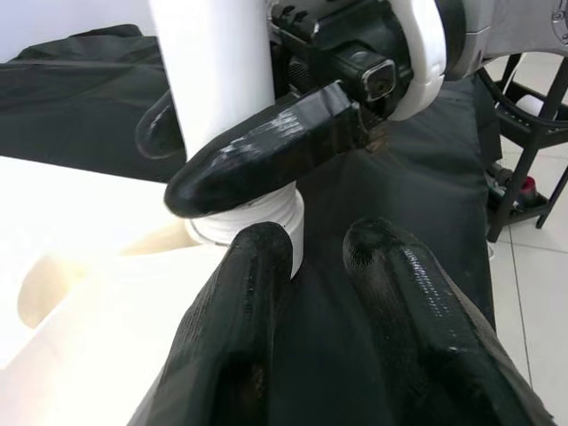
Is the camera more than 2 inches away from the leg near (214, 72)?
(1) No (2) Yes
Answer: (2)
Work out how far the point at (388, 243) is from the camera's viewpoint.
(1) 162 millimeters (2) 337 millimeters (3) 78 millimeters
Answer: (3)
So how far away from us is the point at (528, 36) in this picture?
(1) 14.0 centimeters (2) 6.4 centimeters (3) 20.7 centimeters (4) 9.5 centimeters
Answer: (1)
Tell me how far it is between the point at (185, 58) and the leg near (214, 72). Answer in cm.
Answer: 1.2 centimeters
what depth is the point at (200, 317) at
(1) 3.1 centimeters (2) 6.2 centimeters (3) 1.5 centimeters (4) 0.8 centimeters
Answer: (2)
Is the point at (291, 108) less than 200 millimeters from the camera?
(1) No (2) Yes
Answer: (2)
